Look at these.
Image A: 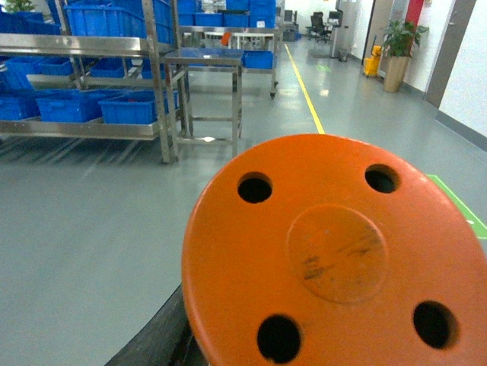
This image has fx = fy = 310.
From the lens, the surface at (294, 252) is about 75 millimetres away.
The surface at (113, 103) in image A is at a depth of 2041 millimetres.
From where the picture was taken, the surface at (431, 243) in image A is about 74 millimetres away.
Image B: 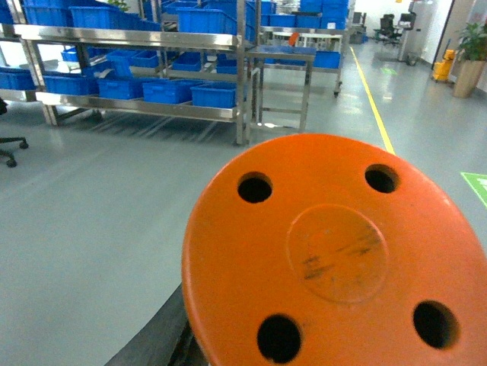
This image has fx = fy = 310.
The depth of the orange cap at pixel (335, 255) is 71 millimetres.
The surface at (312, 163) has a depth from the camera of 87 millimetres.
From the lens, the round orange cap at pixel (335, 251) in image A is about 73 millimetres away.
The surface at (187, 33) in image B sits 2250 millimetres from the camera.
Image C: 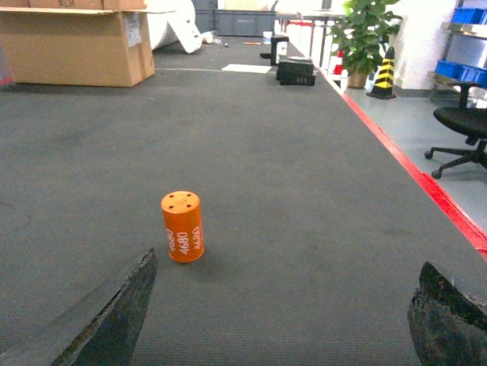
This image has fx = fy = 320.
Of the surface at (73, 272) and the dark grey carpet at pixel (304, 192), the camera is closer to the surface at (73, 272).
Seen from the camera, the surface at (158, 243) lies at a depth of 432 millimetres.
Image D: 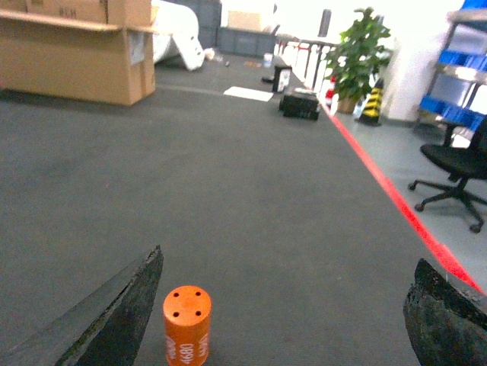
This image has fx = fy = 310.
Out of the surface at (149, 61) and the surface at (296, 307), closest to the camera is the surface at (296, 307).
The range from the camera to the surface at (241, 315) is 377 millimetres.
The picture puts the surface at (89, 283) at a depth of 393 millimetres.
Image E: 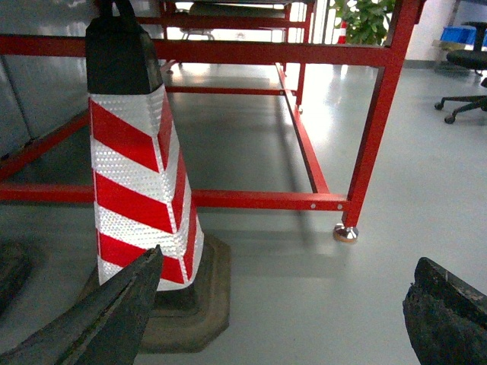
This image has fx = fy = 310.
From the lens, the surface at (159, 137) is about 538 millimetres away.
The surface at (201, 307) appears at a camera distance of 713 millimetres.
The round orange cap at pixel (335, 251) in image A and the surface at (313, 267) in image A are 6 millimetres apart.
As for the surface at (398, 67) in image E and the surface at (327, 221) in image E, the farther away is the surface at (327, 221) in image E.
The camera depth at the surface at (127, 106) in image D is 1058 millimetres.
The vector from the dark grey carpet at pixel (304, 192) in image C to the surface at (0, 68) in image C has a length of 1348 millimetres.
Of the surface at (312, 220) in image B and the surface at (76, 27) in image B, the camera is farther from the surface at (76, 27) in image B.
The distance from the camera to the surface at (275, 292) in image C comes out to 366 millimetres.
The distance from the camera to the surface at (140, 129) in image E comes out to 519 millimetres.
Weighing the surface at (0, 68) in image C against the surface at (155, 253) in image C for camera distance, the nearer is the surface at (155, 253) in image C.
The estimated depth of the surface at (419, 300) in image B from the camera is 67 millimetres.
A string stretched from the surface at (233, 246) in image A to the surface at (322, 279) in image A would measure 23 millimetres.
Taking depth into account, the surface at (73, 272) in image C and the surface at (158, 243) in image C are 107 millimetres apart.
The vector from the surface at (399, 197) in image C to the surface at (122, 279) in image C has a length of 559 millimetres.
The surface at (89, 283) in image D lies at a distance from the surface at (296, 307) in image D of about 271 millimetres.
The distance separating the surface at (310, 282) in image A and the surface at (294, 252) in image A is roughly 8 millimetres.
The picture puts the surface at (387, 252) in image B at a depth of 72 millimetres.
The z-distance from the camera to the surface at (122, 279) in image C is 84 millimetres.
